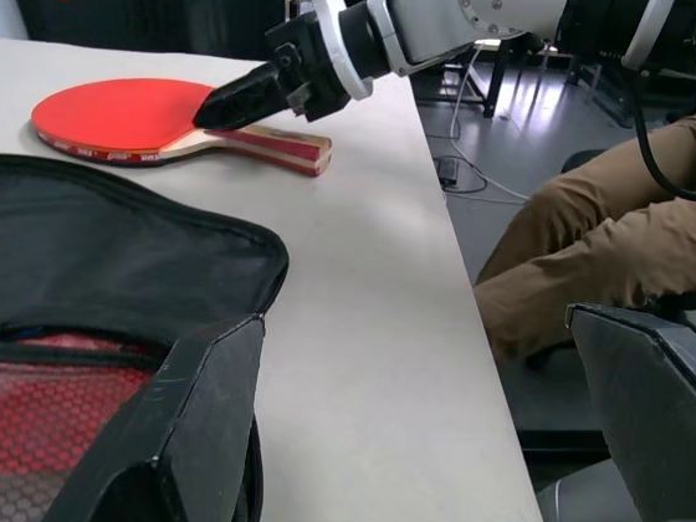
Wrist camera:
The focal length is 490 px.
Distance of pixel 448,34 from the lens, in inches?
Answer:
11.6 inches.
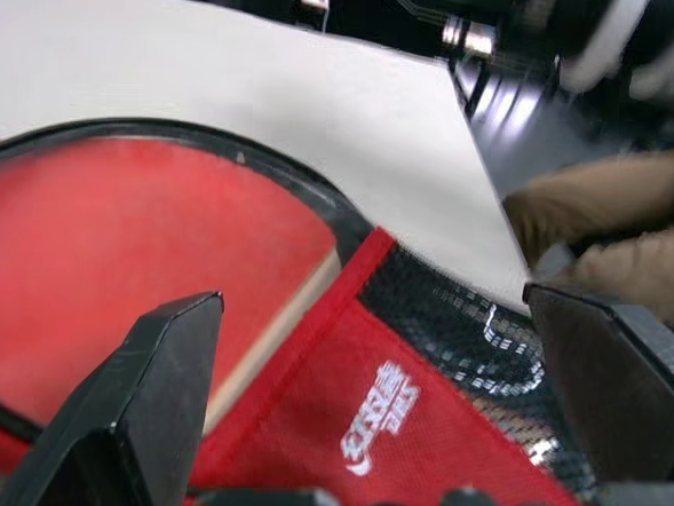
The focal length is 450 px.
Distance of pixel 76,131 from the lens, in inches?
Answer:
7.9 inches.
